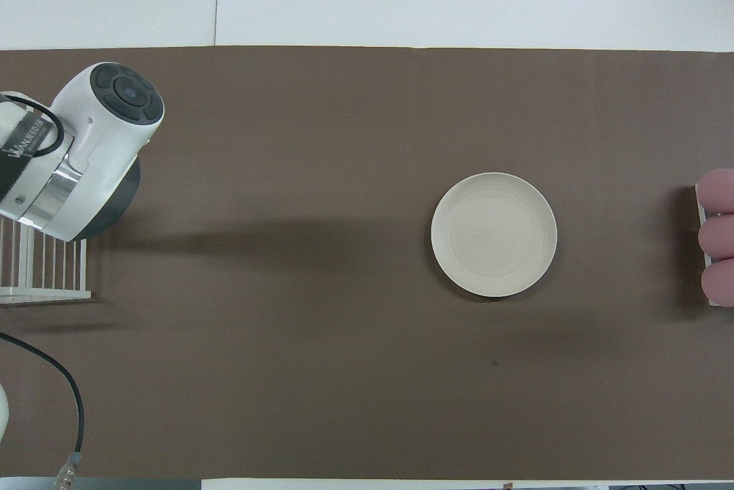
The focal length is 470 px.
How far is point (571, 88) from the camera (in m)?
0.888
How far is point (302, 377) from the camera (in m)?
0.834
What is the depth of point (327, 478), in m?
0.813
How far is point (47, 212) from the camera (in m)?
0.426
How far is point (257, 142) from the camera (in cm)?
88.2
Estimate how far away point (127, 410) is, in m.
0.815
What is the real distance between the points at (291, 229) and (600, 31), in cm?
70.9
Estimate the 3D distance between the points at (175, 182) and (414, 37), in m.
0.536
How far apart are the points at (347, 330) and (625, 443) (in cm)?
52.8
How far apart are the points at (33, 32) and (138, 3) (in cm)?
21.6
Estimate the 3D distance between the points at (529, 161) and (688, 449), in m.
0.582
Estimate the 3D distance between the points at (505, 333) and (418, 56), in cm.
54.7
